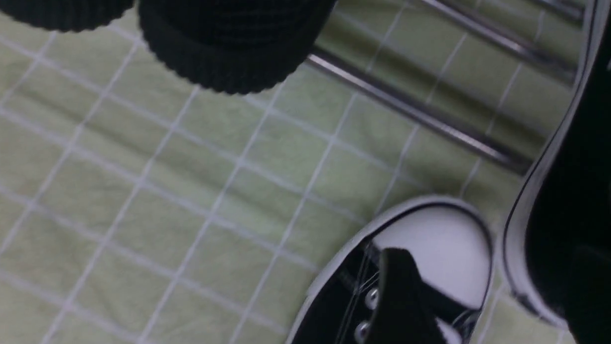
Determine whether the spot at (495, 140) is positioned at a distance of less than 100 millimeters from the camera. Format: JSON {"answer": false}
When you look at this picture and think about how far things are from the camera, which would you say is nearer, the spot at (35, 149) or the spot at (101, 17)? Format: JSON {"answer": "spot at (101, 17)"}
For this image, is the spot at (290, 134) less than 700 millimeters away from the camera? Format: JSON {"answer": true}
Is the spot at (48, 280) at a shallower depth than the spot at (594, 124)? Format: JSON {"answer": false}
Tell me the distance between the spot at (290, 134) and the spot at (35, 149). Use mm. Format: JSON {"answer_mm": 158}
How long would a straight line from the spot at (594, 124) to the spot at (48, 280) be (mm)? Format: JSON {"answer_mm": 298}
